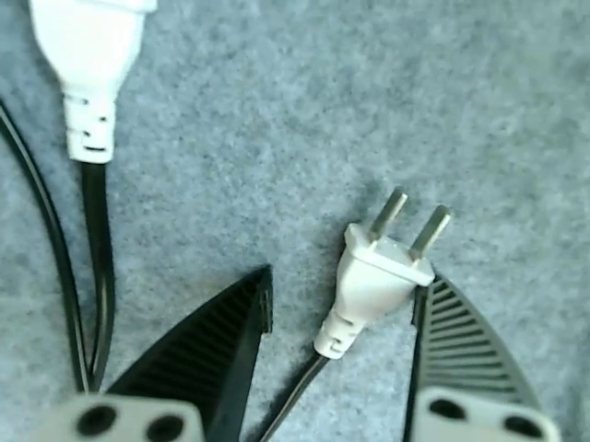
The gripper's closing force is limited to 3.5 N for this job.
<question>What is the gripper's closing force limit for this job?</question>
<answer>3.5 N</answer>
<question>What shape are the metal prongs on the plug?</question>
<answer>They are thin, straight rods.</answer>
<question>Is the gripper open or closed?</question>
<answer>The gripper is open, with its two fingers apart.</answer>
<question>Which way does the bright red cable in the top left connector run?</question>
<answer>The cable is black, not red, and runs downward.</answer>
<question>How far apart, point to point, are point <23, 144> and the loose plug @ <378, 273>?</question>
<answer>9 cm.</answer>
